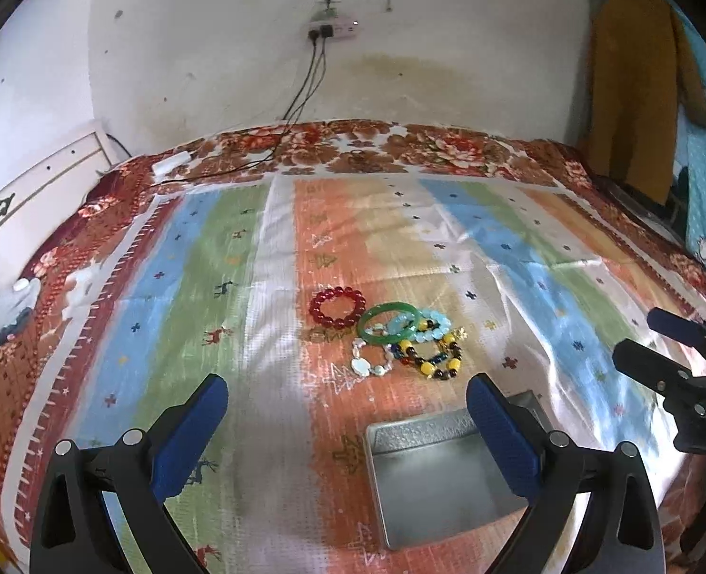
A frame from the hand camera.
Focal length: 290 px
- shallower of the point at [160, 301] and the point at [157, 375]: point at [157, 375]
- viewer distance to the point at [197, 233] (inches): 19.6
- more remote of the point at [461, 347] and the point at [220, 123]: point at [220, 123]
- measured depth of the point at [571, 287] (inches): 15.7
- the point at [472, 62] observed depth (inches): 31.4
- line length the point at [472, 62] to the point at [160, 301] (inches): 48.2
